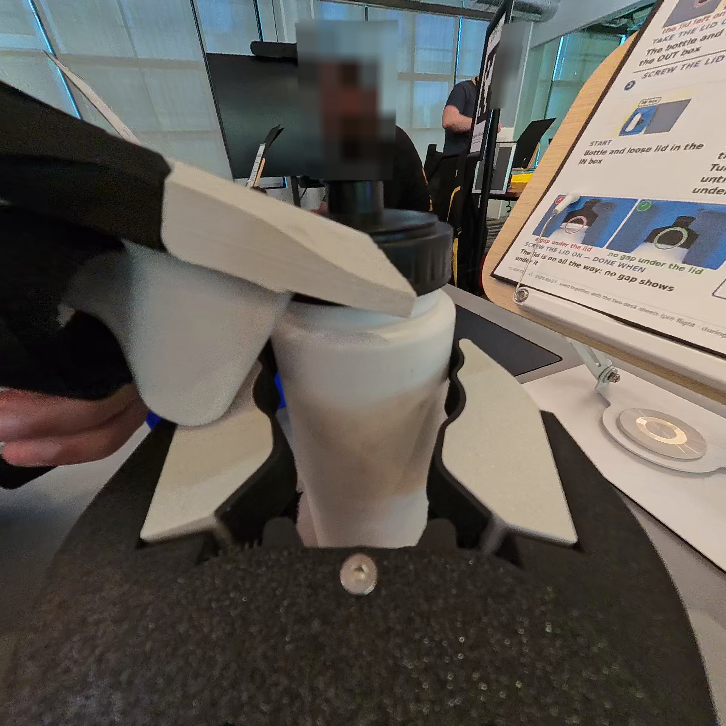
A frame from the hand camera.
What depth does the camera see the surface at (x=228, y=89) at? Approx. 289.4 centimetres
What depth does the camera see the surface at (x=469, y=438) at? Approx. 7.8 centimetres
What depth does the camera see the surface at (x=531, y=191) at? Approx. 28.6 centimetres
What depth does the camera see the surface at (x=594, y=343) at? Approx. 21.9 centimetres
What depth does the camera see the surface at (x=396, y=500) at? Approx. 13.1 centimetres
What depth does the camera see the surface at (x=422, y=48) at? Approx. 453.9 centimetres
